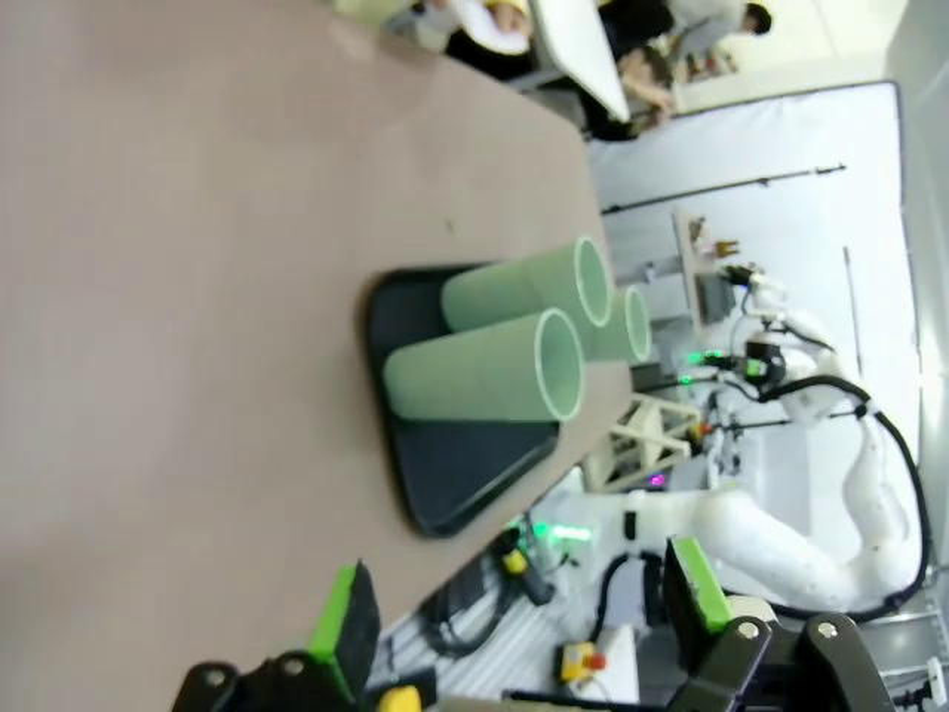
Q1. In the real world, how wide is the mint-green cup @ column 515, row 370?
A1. 7.2 cm

